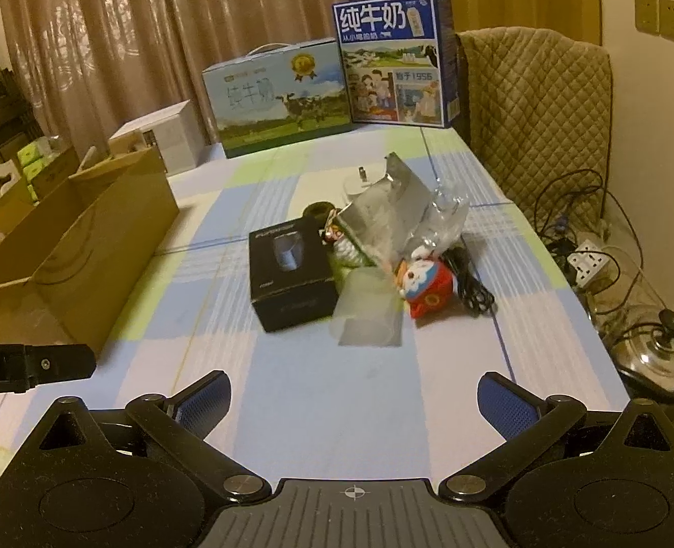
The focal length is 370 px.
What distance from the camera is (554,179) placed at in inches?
32.09

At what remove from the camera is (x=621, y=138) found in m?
0.719

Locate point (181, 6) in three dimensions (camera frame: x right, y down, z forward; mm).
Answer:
(-684, -1154, 1241)

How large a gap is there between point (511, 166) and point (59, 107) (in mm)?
2136

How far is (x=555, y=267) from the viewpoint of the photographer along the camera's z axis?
1.182 feet

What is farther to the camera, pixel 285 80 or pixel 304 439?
pixel 285 80

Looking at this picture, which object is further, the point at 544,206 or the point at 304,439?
the point at 544,206

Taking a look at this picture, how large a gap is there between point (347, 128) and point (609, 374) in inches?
26.80

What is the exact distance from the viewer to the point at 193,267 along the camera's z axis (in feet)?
1.589

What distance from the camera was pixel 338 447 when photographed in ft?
0.850

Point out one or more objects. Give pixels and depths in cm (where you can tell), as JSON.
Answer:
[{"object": "black cable", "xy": [472, 283]}, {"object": "quilted chair", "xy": [533, 105], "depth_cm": 73.7}, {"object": "silver foil bag", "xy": [386, 207], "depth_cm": 39.8}, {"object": "black product box", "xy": [292, 278], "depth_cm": 35.1}, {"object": "pot lid", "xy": [661, 339], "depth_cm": 39.8}, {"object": "open empty cardboard box", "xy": [70, 257], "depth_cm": 34.9}]

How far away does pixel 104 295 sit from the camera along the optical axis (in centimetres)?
40.6

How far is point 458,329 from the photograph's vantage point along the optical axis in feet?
1.062

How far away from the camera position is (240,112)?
71.7 cm

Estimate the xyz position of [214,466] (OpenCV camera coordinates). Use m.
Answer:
(-0.023, 0.035, 0.061)

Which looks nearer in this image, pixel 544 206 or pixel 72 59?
pixel 544 206

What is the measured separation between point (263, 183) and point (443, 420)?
1.677 ft

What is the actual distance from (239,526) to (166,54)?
1.854m
